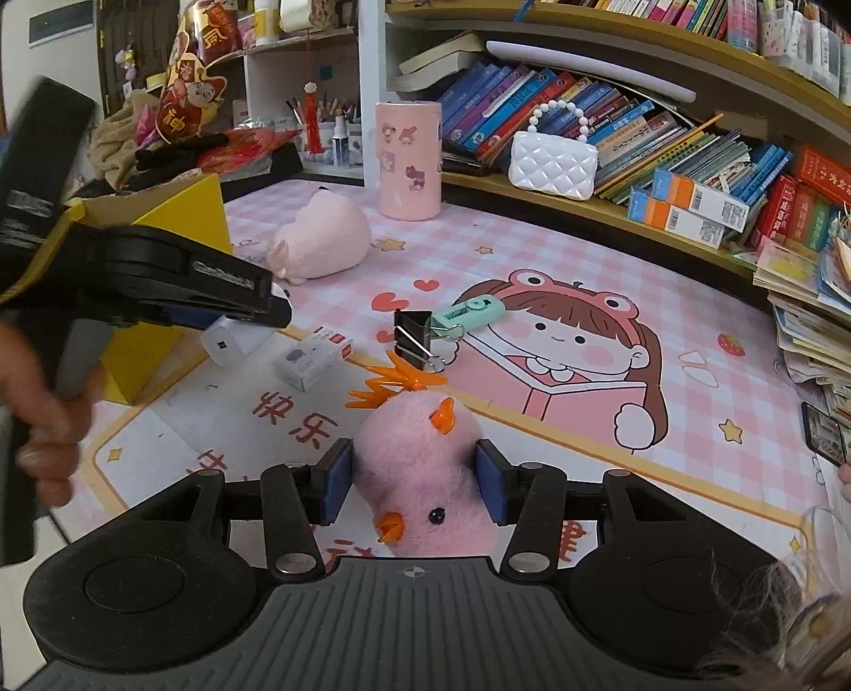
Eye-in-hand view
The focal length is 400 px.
**Question:** Seen from the camera, in which direction would pushing the tall pink cup sideways never bring it nearer to the white quilted purse: right or left?
**Answer:** Left

**Question:** Would a photo of the tall pink cup taken from the same distance as one of the small white carton at column 314, row 359 show it larger?
**Answer:** Yes

**Question:** Suppose the lens is sharp at the distance of the black binder clip at column 415, row 340. Is the white quilted purse blurry from being in front of the focus or behind the focus?
**Answer:** Behind the focus

**Question:** In 'the black binder clip at column 415, row 340 is ___ the camera than the pink plush chick', which phrase, farther from or closer to, would make the sentence wrong?
**Answer:** Closer to

**Question:** Which is safer from a crop that removes the bottom part of the photo, the tall pink cup or the black binder clip at column 415, row 340?
**Answer:** The tall pink cup

**Question:** Imagine a barrier running down the right edge of the frame. Which would be nearer to it sideways, the white quilted purse or the black binder clip at column 415, row 340?
**Answer:** The white quilted purse

